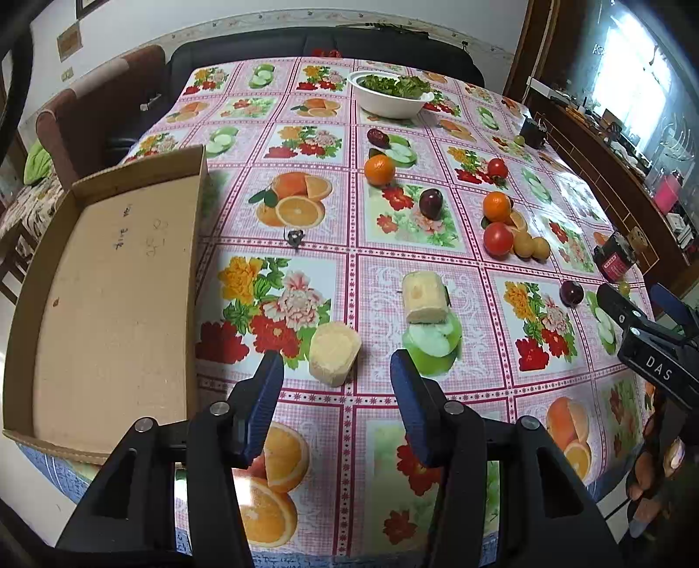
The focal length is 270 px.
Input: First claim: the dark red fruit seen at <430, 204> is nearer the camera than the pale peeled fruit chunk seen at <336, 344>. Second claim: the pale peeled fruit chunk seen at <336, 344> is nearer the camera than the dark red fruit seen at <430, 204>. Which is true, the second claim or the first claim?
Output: the second claim
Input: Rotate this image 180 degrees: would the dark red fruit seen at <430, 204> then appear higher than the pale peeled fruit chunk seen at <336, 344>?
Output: no
